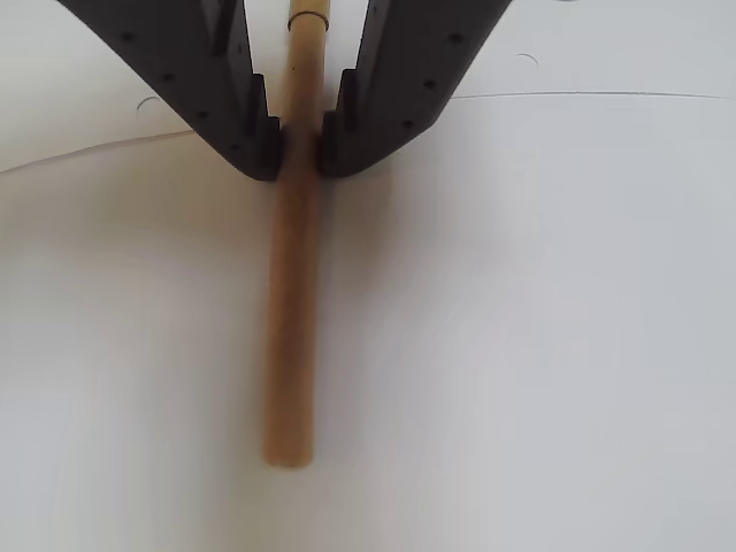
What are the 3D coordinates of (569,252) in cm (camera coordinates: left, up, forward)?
(-7.0, 0.8, 9.4)

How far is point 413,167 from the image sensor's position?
101 millimetres

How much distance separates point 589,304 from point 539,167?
49mm

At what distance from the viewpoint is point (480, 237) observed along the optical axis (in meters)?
0.10

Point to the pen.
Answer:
(290,311)

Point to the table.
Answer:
[551, 346]

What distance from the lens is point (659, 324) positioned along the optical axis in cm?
9.0

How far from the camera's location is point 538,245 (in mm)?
95

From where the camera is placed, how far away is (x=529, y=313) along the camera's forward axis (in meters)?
0.09

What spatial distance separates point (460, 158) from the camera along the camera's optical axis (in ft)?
0.33

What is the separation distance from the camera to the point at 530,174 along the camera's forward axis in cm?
9.9

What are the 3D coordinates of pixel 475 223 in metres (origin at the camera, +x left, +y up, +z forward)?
(-0.040, 0.018, 0.097)

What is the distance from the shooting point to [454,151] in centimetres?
10.2
